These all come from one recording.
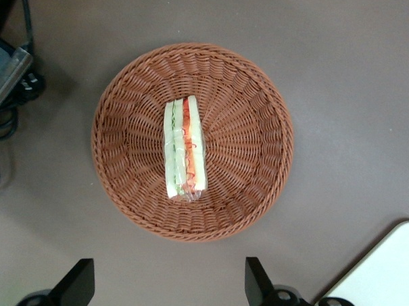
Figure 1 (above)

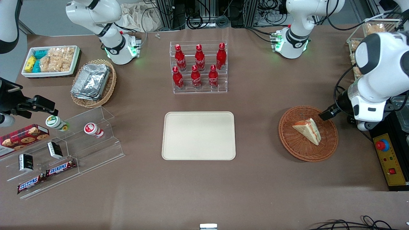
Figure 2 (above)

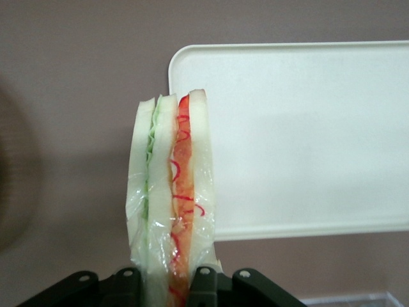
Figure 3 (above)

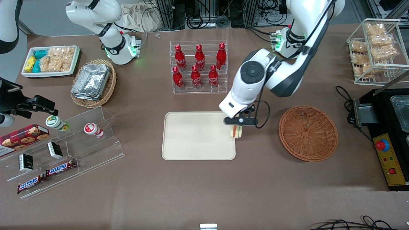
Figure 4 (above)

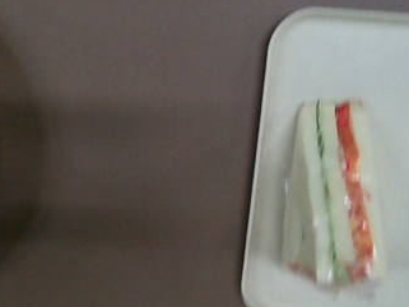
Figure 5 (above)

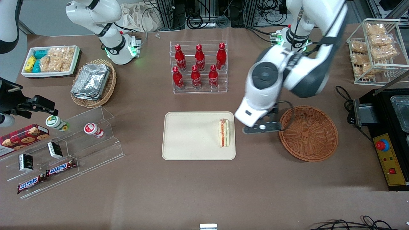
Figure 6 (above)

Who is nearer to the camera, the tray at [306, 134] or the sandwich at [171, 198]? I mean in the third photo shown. the sandwich
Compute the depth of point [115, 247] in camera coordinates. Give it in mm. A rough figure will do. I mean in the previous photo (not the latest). around 445 mm
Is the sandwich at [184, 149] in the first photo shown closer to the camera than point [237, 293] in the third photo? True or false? false
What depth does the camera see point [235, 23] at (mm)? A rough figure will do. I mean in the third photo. around 321 mm
